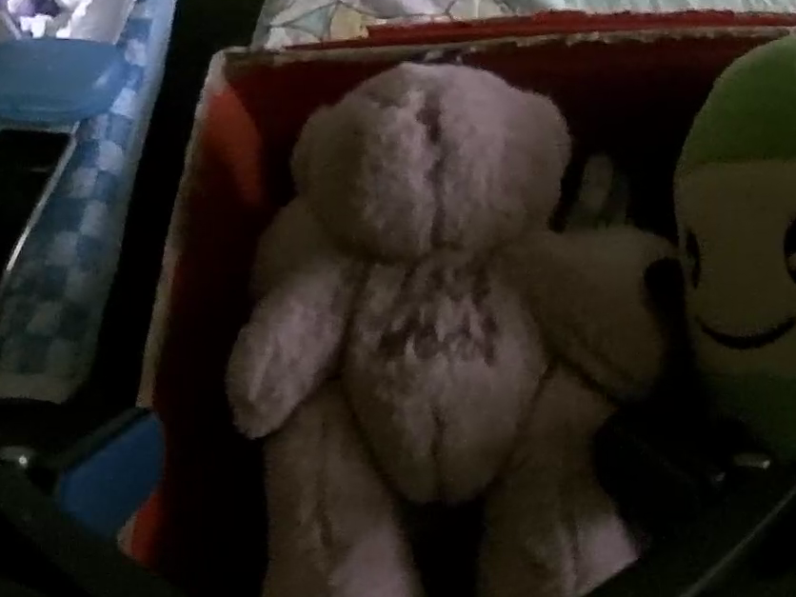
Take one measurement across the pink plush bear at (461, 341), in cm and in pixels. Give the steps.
True span: about 9.8 cm
Endpoints: (242, 330), (664, 353)
Apparent span = sqrt((664 - 242)^2 + (353 - 330)^2) = 423 px
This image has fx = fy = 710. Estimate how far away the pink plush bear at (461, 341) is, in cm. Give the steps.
Depth = focal length * true span / apparent span = 710 * 9.8 / 423 = 16.4 cm
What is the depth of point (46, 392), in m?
0.329
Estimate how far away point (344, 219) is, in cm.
15.9
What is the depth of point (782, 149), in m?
0.132
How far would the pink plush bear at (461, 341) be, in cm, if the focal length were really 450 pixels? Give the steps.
Depth = focal length * true span / apparent span = 450 * 9.8 / 423 = 10.4 cm
